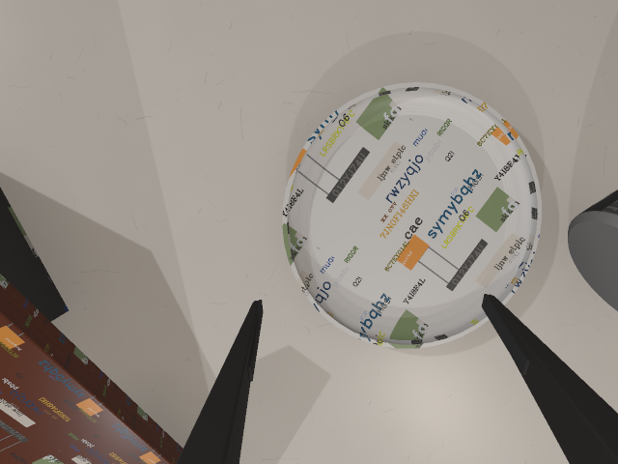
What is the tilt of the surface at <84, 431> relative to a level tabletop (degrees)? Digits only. 25
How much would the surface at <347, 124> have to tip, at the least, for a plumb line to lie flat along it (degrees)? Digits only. 69
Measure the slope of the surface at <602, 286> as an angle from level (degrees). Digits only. 90
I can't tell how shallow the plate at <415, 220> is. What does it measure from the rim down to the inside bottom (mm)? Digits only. 10
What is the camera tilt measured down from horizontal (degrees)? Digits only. 82
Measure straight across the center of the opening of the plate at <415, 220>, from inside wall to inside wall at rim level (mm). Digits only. 158
